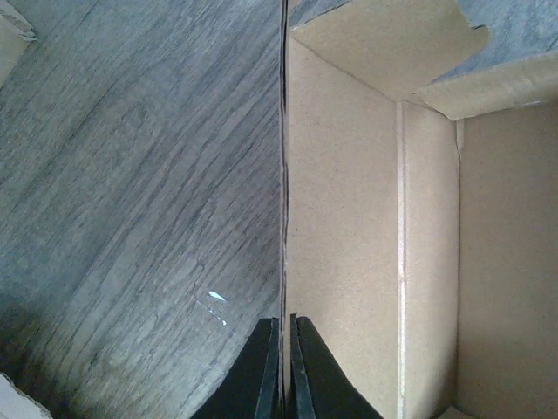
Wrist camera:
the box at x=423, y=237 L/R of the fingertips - right
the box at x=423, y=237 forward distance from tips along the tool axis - 88 mm
